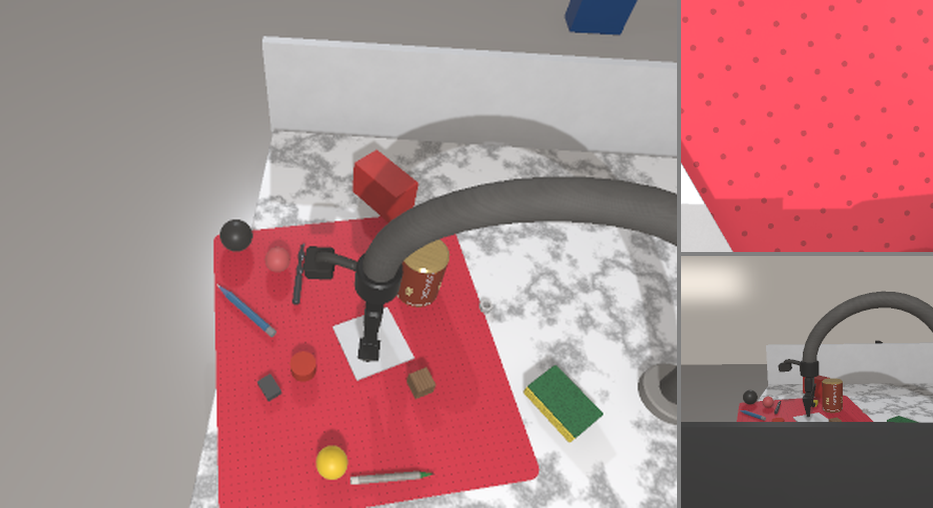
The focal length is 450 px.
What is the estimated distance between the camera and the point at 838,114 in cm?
17.6

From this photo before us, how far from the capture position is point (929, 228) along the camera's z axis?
0.195 m

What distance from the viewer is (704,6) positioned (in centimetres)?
15.4

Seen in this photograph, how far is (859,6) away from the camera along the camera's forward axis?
6.79 inches

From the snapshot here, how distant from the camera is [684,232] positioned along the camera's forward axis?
16.0 centimetres

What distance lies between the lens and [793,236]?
17.8 cm
